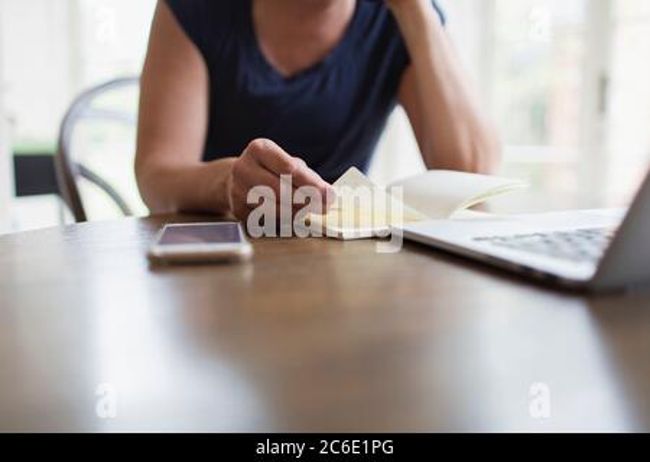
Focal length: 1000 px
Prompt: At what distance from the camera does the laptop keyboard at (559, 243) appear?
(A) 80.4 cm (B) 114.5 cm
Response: B

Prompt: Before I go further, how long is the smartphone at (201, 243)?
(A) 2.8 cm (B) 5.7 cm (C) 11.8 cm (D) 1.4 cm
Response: C

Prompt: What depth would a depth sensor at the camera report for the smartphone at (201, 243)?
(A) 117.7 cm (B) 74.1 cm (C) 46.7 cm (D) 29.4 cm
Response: A

